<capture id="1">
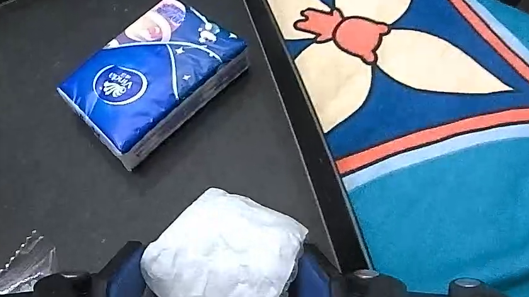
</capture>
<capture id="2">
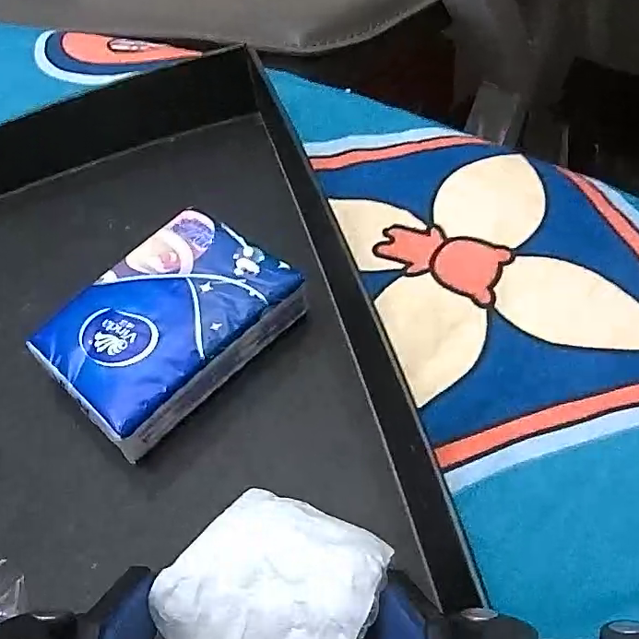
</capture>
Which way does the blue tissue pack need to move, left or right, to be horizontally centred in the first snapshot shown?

Right

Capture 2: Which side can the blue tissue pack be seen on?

Left

